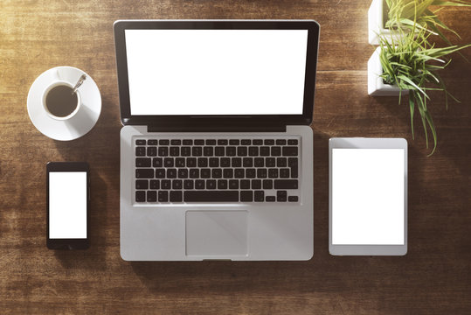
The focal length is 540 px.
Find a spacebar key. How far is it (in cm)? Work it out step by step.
Pixel: (211, 196)
Edge pixels: (184, 196), (238, 196)
Apparent size = 238 - 184 = 54 px
Physical size ≈ 8.9 cm
Depth = focal length * physical size / apparent size = 540 * 8.9 / 54 = 89.0 cm
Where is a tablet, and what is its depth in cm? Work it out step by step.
Pixel: (368, 196)
Edge pixels: (367, 138), (368, 255)
Apparent size = sqrt((368 - 367)^2 + (255 - 138)^2) = 117 px
Physical size ≈ 19.8 cm
Depth = focal length * physical size / apparent size = 540 * 19.8 / 117 = 91.4 cm
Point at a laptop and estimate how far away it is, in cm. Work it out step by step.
Pixel: (217, 139)
Edge pixels: (215, 258), (217, 20)
Apparent size = sqrt((217 - 215)^2 + (258 - 20)^2) = 238 px
Physical size ≈ 39.7 cm
Depth = focal length * physical size / apparent size = 540 * 39.7 / 238 = 90.1 cm
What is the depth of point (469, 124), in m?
0.941
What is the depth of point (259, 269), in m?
0.936
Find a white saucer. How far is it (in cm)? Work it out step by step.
Pixel: (76, 120)
Edge pixels: (28, 93), (99, 116)
Apparent size = sqrt((99 - 28)^2 + (116 - 93)^2) = 75 px
Physical size ≈ 12.4 cm
Depth = focal length * physical size / apparent size = 540 * 12.4 / 75 = 89.3 cm
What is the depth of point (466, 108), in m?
0.941
